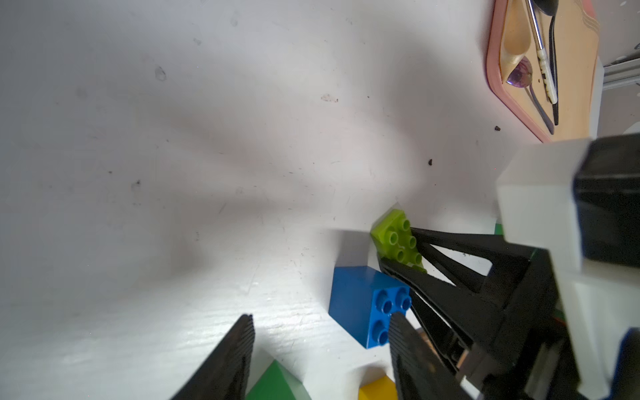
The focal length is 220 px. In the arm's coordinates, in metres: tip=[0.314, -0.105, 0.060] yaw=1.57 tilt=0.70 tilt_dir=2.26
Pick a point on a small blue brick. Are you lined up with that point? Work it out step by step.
Small blue brick: at (370, 295)
Going straight down, the gripper lands at: (276, 282)
Offset right in the picture ~ 0.042 m
Offset up in the picture ~ -0.004 m
Picture right, in the arm's axes = (cos(yaw), sin(yaw)) = (cos(1.57), sin(1.57)) = (0.001, 1.000)
Picture up, in the arm's axes = (-sin(yaw), cos(yaw)) = (-1.000, 0.001)
Move = offset right * picture right + offset up * picture up = 0.042 * (0.001, 1.000) + (-0.004) * (-1.000, 0.001) = (0.004, 0.042) m
Target = tip + move = (0.314, -0.105) + (0.004, 0.042) = (0.318, -0.063) m
Length of the move = sqrt(0.004**2 + 0.042**2) = 0.042 m
Lined up (within 0.02 m)? 0.042 >= 0.02, so no
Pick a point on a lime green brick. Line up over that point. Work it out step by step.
Lime green brick: at (394, 242)
Going straight down, the gripper lands at: (276, 282)
Offset right in the picture ~ 0.085 m
Offset up in the picture ~ 0.015 m
Picture right, in the arm's axes = (cos(yaw), sin(yaw)) = (cos(1.57), sin(1.57)) = (0.001, 1.000)
Picture up, in the arm's axes = (-sin(yaw), cos(yaw)) = (-1.000, 0.001)
Move = offset right * picture right + offset up * picture up = 0.085 * (0.001, 1.000) + 0.015 * (-1.000, 0.001) = (-0.015, 0.085) m
Target = tip + move = (0.314, -0.105) + (-0.015, 0.085) = (0.299, -0.020) m
Length of the move = sqrt((-0.015)**2 + 0.085**2) = 0.086 m
Already lined up (within 0.02 m)? 0.086 >= 0.02, so no
